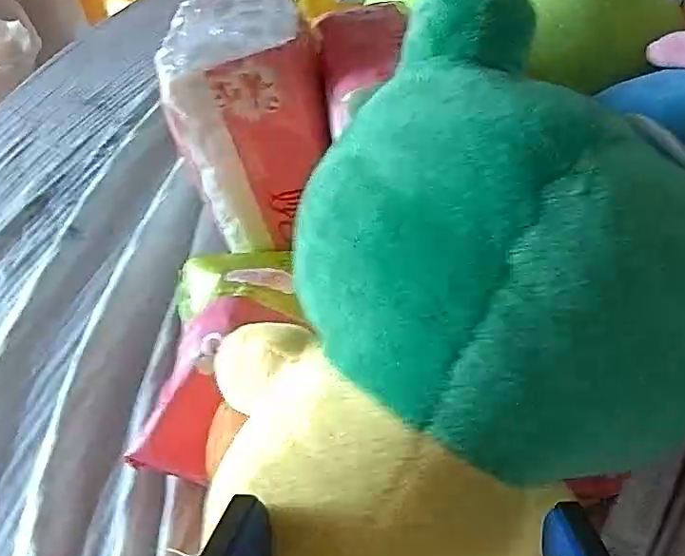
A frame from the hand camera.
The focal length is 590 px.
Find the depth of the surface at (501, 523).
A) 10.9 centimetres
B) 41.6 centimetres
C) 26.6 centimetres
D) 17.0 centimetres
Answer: A
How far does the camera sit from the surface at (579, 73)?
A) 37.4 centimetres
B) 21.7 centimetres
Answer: B
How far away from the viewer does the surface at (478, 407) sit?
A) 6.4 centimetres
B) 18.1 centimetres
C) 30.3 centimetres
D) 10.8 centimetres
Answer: D
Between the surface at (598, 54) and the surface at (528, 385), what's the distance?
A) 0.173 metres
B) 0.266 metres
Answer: A
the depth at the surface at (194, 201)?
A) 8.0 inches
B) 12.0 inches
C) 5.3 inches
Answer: B
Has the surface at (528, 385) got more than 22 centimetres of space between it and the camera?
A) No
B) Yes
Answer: A
